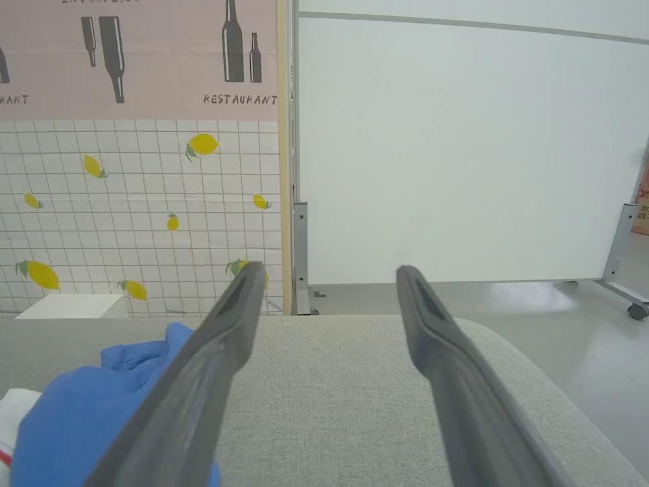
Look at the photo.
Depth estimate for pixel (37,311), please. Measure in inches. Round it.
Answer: 33 inches
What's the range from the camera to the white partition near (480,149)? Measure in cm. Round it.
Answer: 105 centimeters
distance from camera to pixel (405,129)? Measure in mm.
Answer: 1018 millimeters
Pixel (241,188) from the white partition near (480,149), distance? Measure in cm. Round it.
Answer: 75 centimeters
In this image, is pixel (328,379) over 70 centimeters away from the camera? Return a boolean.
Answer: False
